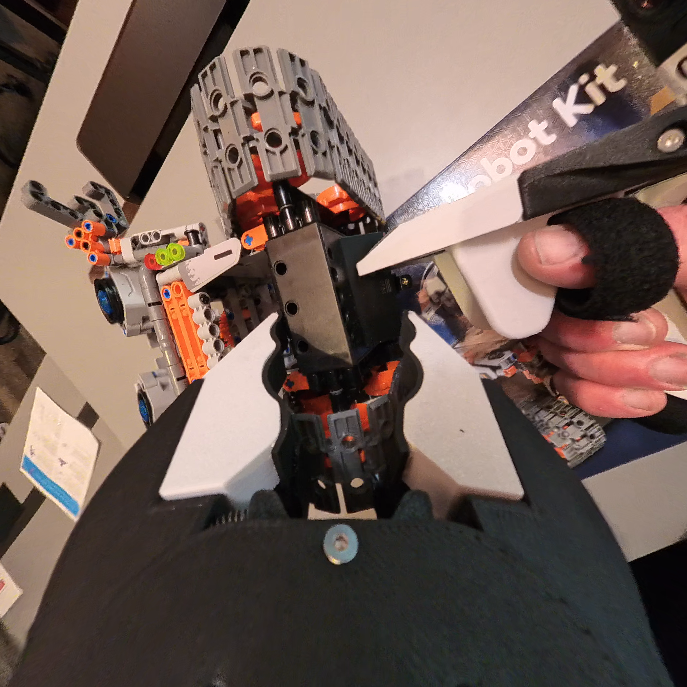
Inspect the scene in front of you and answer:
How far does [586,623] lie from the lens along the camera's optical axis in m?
0.04

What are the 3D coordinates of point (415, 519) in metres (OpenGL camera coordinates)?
(0.014, -0.034, -0.055)

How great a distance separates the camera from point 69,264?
0.38 meters

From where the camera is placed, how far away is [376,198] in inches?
5.85

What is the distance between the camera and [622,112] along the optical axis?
0.514ft

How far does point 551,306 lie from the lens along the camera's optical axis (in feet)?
0.37

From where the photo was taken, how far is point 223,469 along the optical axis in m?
0.07

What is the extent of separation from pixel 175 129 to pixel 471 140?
0.30 metres

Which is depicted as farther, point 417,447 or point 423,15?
point 423,15

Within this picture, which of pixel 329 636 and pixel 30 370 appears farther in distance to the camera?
pixel 30 370

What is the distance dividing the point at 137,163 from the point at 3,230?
264 millimetres

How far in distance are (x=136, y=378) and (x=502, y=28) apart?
504mm

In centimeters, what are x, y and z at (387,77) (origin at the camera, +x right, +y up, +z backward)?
(3.6, 21.7, -23.5)

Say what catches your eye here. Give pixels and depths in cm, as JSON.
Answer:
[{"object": "white table", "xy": [427, 74], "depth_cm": 22.7}]

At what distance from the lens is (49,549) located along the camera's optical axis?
2.549ft

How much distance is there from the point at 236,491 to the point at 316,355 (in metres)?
0.06

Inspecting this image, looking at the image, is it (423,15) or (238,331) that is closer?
(238,331)

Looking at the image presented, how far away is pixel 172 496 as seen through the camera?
6.0cm
